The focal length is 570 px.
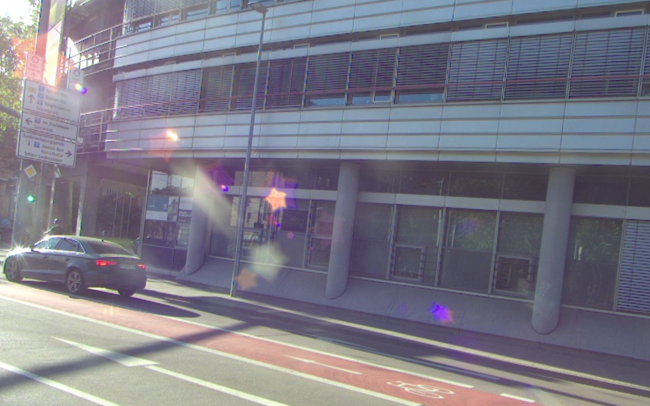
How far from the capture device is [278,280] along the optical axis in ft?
59.4

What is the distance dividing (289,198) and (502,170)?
6915 mm

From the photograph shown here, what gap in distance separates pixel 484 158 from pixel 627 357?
558 cm

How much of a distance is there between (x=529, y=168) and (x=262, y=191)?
8.76m

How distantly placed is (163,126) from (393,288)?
10.4 metres

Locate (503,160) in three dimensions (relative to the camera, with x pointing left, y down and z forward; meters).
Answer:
(-4.40, -1.00, 14.20)

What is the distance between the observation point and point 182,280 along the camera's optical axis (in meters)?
19.9

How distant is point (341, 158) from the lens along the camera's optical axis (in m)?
16.6

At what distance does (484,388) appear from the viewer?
8623mm

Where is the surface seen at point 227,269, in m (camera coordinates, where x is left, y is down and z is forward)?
(3.36, 2.19, 19.54)

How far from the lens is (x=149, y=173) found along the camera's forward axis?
1092 inches

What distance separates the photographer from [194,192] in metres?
22.9

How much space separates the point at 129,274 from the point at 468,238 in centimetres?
902

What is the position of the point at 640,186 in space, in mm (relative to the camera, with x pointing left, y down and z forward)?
(-7580, -375, 13689)

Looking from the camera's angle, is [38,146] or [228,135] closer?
[228,135]

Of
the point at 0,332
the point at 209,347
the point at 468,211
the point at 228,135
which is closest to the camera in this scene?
the point at 0,332

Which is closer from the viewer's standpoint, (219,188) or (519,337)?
(519,337)

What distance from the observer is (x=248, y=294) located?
18.2 meters

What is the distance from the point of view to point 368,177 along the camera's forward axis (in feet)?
57.4

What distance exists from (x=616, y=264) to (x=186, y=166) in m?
15.6

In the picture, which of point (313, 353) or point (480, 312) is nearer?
point (313, 353)

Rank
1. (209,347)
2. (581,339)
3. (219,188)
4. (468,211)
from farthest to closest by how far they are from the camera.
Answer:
(219,188) → (468,211) → (581,339) → (209,347)

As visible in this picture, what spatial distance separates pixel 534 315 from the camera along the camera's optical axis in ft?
44.9
